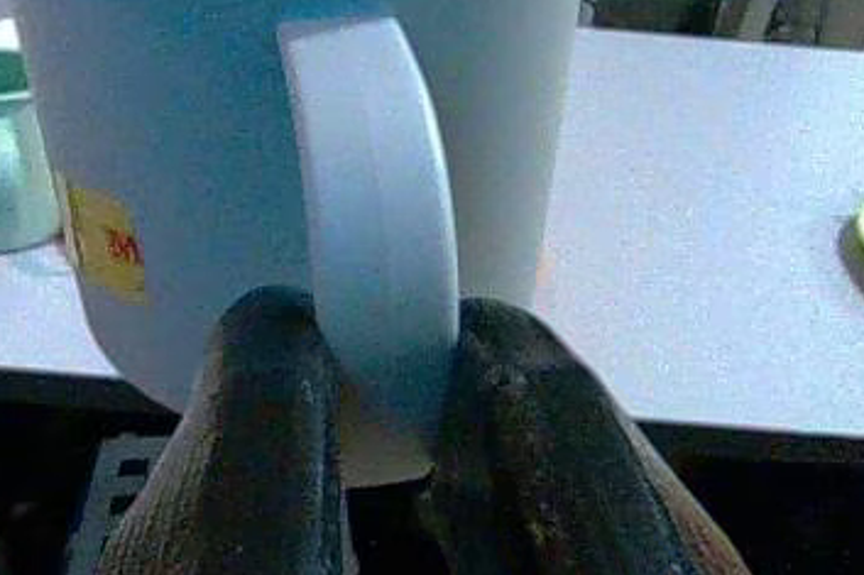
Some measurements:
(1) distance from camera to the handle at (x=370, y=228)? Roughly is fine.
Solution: 8 cm
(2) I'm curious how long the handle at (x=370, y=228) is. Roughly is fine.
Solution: 4 cm
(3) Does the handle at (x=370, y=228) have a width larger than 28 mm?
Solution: No
